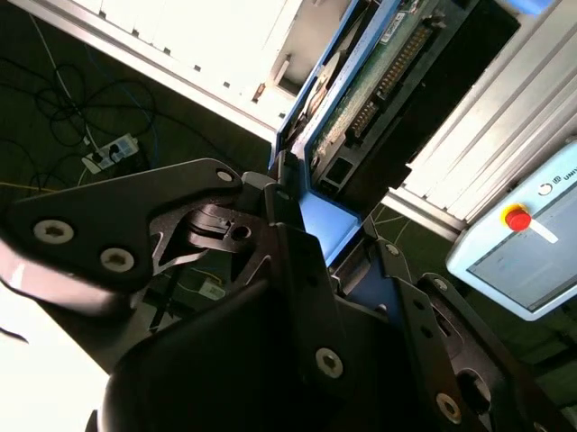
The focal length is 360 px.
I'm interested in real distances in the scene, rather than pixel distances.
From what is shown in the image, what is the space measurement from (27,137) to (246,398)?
1650mm

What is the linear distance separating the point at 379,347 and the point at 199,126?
1.326m

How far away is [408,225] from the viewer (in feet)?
4.993

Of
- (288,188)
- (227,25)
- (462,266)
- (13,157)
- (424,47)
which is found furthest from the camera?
(13,157)

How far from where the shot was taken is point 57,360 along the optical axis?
0.067 meters

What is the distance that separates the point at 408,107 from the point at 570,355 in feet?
7.874

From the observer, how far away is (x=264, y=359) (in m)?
0.069

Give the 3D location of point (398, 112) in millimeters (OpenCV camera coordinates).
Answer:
(36, -33, 115)

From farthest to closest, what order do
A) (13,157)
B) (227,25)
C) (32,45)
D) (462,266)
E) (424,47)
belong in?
(13,157)
(32,45)
(462,266)
(227,25)
(424,47)

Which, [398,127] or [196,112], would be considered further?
[196,112]

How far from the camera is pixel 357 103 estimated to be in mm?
125

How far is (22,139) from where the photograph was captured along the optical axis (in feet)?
4.425

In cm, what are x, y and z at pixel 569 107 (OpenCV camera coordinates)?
(35.6, -13.5, 44.5)

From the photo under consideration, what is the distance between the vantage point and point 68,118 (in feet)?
4.290

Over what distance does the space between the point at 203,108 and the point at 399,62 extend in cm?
126.4

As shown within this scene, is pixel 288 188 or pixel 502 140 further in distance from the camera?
pixel 502 140

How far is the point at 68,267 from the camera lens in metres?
0.063

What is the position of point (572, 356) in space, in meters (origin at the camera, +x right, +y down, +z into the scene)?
(1.496, 0.751, 1.855)

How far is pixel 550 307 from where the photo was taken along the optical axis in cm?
57.8

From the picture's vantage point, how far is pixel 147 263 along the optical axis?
0.071 m

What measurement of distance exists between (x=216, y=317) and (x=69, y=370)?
29 millimetres

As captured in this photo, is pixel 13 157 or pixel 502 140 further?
pixel 13 157

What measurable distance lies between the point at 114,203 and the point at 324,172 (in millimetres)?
72
